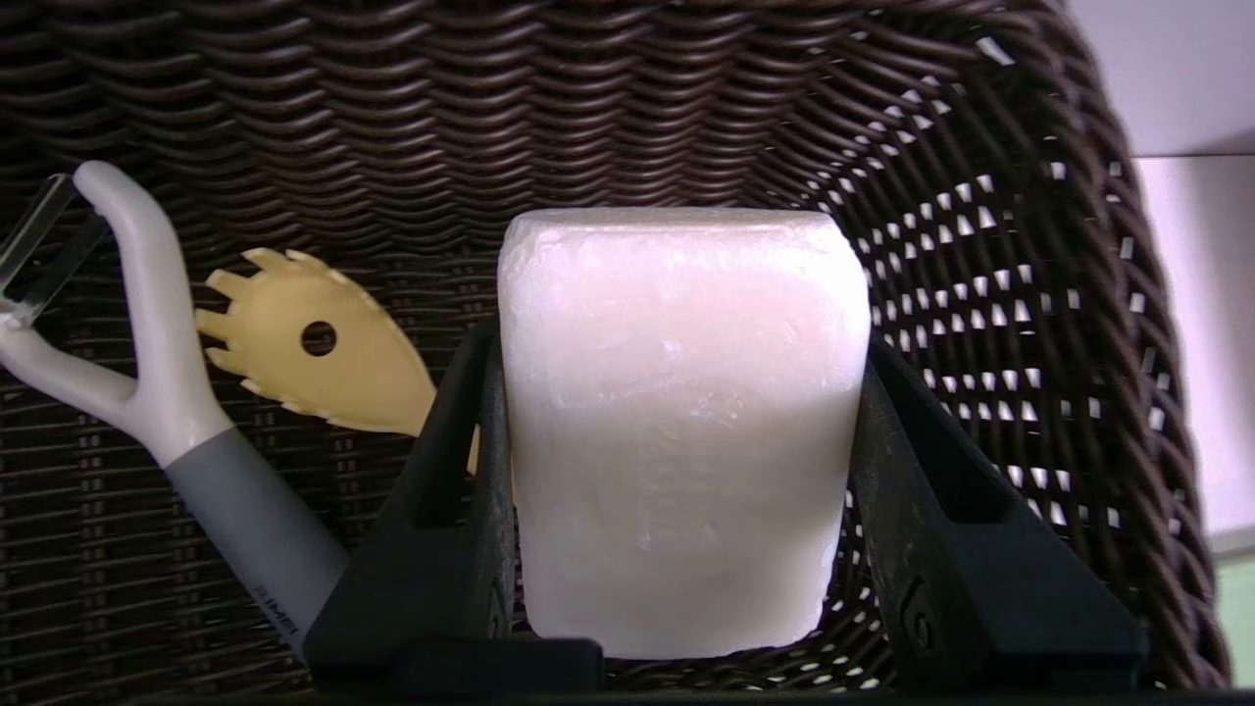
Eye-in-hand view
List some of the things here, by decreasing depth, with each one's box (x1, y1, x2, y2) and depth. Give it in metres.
- brown wicker basket: [0, 0, 1228, 706]; 0.151 m
- white and gray peeler: [0, 162, 348, 657]; 0.139 m

